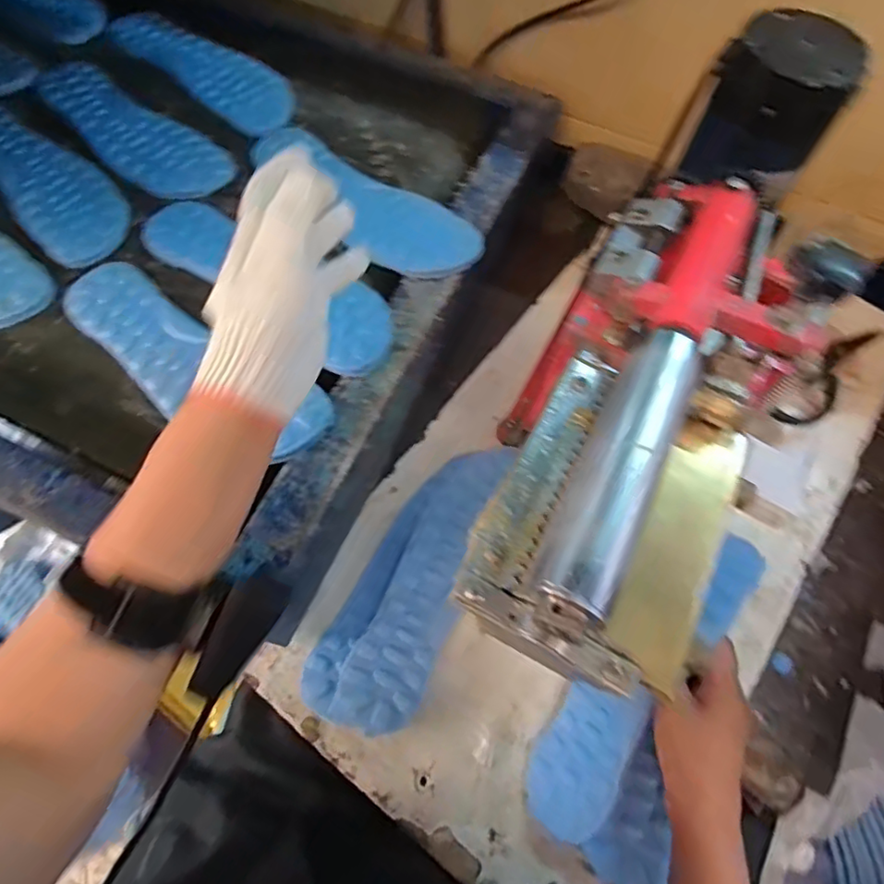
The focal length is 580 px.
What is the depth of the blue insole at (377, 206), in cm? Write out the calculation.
Edge pixels: (251, 148), (469, 267)
Real size ≈ 23.2 cm
Size in pixels = √((469 − 251)² + (267 − 148)²) = 248 px
Depth = focal length × real size / size in pixels = 580 × 23.2 / 248 = 54.3 cm
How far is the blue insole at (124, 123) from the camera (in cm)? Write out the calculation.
Edge pixels: (38, 79), (216, 191)
Real size ≈ 21.3 cm
Size in pixels = √((216 − 38)² + (191 − 79)²) = 210 px
Depth = focal length × real size / size in pixels = 580 × 21.3 / 210 = 58.8 cm
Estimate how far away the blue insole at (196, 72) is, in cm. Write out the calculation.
Edge pixels: (129, 15), (287, 125)
Real size ≈ 21.1 cm
Size in pixels = √((287 − 129)² + (125 − 15)²) = 193 px
Depth = focal length × real size / size in pixels = 580 × 21.1 / 193 = 63.4 cm
